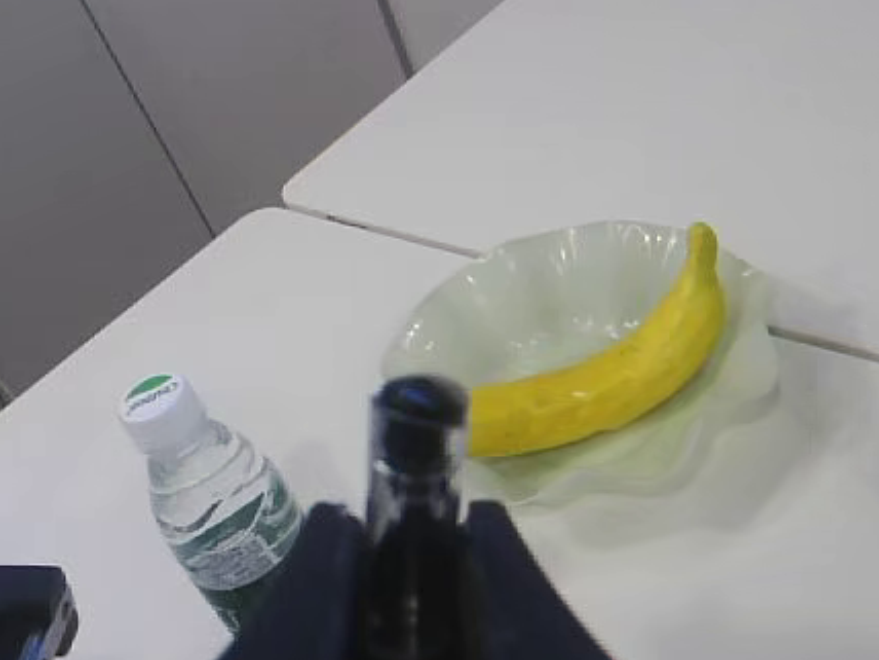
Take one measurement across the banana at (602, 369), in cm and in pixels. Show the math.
Real span: about 15.7 cm
Edge pixels: (488, 455), (720, 282)
Span in pixels = sqrt((720 - 488)^2 + (455 - 282)^2) = 289 px
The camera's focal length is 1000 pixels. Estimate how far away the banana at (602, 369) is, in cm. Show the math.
Depth = focal length * real span / span in pixels = 1000 * 15.7 / 289 = 54.3 cm
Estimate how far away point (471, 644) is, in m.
0.089
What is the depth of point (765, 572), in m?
0.472
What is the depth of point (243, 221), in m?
0.916
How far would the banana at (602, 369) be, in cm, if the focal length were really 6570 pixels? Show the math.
Depth = focal length * real span / span in pixels = 6570 * 15.7 / 289 = 356.9 cm
